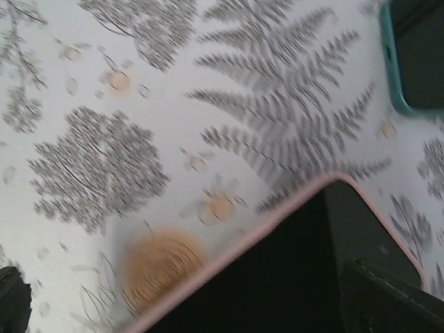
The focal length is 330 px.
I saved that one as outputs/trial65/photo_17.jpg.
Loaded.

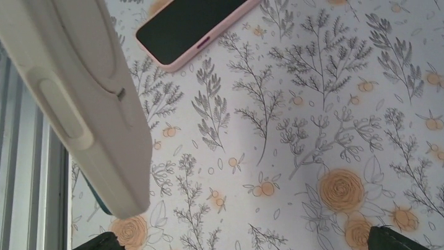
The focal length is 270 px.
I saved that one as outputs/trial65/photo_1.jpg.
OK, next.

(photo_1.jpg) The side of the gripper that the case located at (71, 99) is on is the left.
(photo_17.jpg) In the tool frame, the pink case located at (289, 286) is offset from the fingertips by 0.048m to the right, 0.043m down and 0.042m forward.
